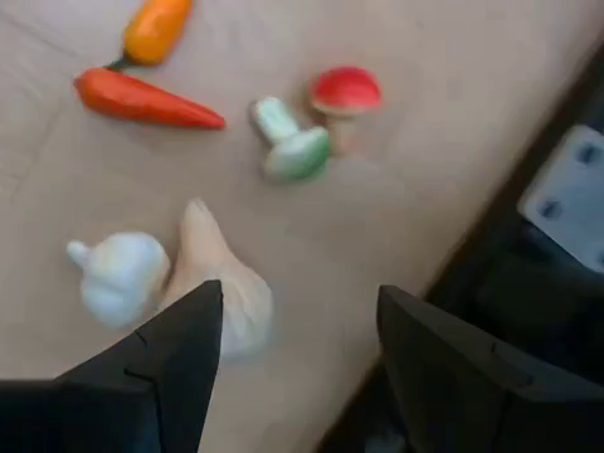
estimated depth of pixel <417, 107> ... 0.18 meters.
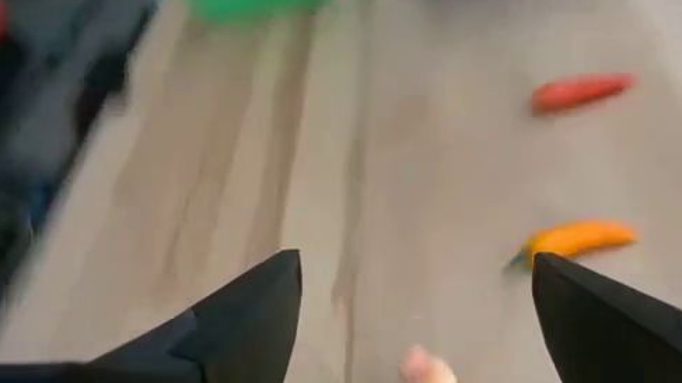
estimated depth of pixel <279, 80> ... 0.36 meters.
